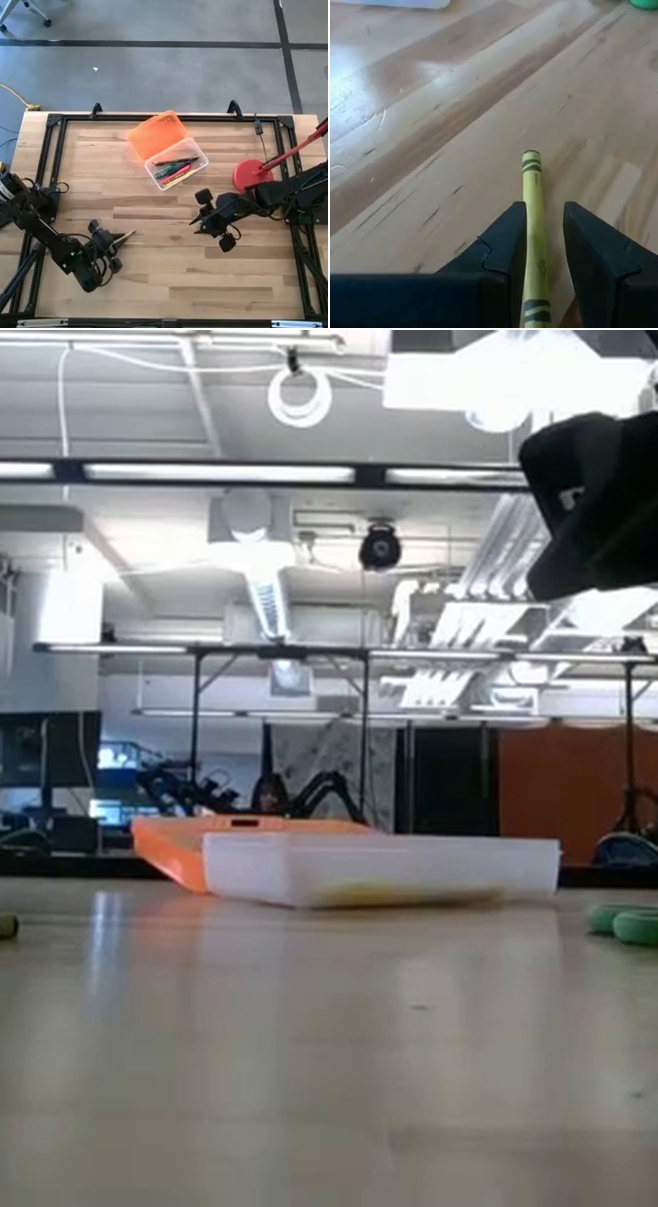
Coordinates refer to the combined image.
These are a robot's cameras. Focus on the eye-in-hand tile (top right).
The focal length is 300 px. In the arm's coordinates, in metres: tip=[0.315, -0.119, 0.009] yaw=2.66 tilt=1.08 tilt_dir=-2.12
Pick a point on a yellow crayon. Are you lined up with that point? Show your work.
Yellow crayon: at (534, 231)
Spot straight below the gripper: (544, 230)
Offset right in the picture ≈ -0.004 m
Offset up in the picture ≈ -0.001 m
Picture right, in the arm's axes = (cos(yaw), sin(yaw)) = (cos(2.66), sin(2.66)) = (-0.886, 0.463)
Picture up, in the arm's axes = (-sin(yaw), cos(yaw)) = (-0.463, -0.886)
Move = offset right * picture right + offset up * picture up = -0.004 * (-0.886, 0.463) + (-0.001) * (-0.463, -0.886) = (0.004, -0.001) m
Target = tip + move = (0.315, -0.119) + (0.004, -0.001) = (0.319, -0.120) m
Distance to move = sqrt(0.004^2 + (-0.001)^2) = 0.004 m
Lined up (within 0.02 m)? 0.004 < 0.02, so yes
